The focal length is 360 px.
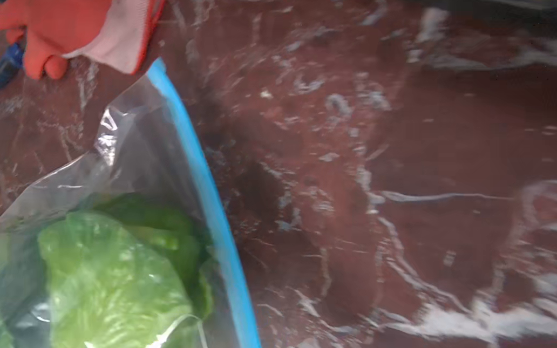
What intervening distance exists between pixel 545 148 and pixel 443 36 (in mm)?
74

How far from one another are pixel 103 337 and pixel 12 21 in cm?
29.2

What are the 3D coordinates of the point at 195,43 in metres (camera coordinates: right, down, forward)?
(-0.066, -0.092, 0.284)

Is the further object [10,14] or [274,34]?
[10,14]

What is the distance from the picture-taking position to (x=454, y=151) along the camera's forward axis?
0.23 m

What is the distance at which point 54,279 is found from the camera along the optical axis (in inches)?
7.56

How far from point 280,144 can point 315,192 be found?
39mm

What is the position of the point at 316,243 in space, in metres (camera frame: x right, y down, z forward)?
(0.022, 0.043, 0.246)

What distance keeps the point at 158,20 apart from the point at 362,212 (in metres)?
0.21

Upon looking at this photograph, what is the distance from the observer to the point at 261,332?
9.84 inches

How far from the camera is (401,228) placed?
0.23 metres

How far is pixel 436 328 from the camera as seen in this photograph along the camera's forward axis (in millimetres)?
224

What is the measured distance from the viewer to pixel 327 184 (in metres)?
0.25

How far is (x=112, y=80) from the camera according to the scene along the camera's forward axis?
0.31 meters

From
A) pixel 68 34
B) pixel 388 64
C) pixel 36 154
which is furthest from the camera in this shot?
pixel 36 154

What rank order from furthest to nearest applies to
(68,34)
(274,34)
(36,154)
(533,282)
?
(36,154) → (68,34) → (274,34) → (533,282)

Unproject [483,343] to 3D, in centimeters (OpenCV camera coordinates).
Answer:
(10.5, 8.6, 21.8)

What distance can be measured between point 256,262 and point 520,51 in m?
0.18

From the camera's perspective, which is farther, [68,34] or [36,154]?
[36,154]

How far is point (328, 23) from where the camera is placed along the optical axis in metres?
0.26

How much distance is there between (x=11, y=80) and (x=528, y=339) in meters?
0.46

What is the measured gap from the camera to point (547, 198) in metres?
0.22

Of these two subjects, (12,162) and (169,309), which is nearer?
(169,309)
